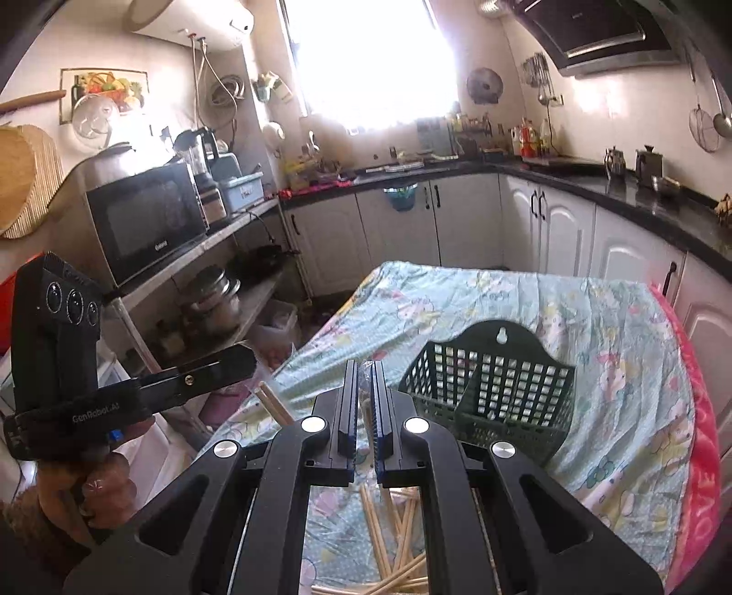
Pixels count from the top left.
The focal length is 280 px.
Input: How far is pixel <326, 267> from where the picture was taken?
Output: It's about 66.8 in away.
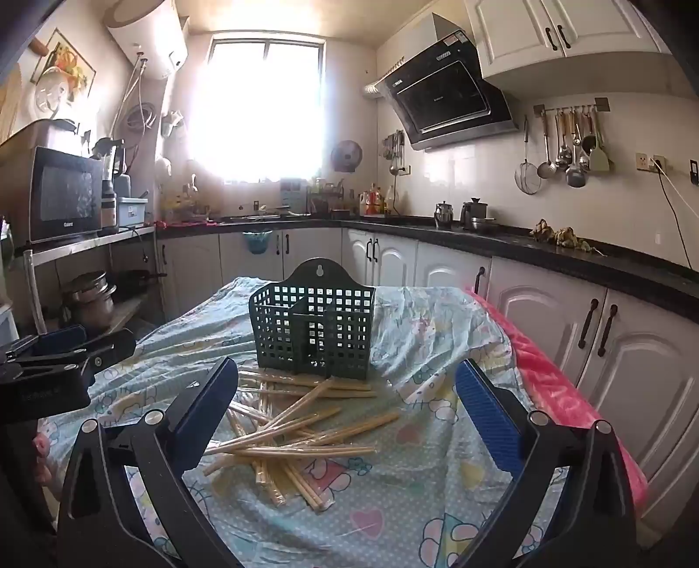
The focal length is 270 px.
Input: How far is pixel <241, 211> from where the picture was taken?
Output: It's about 80.1 in away.
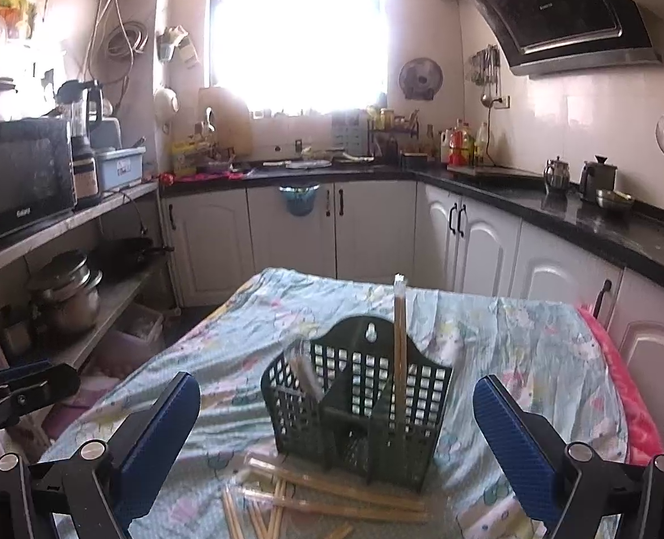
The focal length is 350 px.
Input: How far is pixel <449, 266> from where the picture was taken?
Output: It's about 55.7 in away.
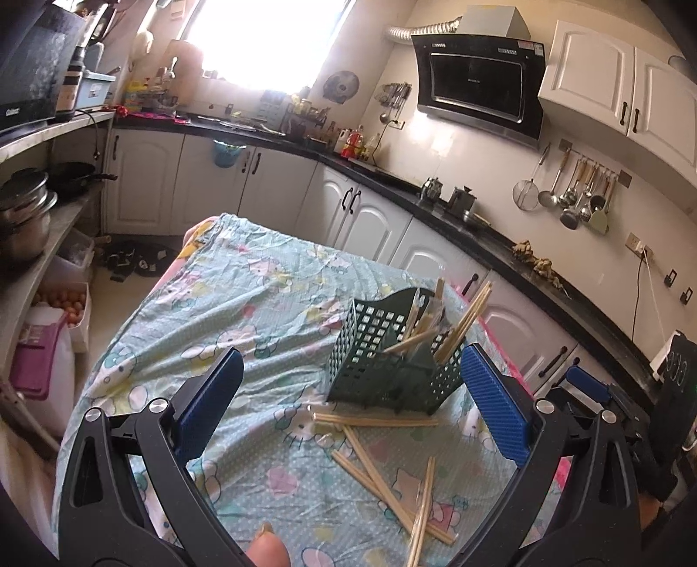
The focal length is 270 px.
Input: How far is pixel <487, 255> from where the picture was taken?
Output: It's about 31.3 in away.
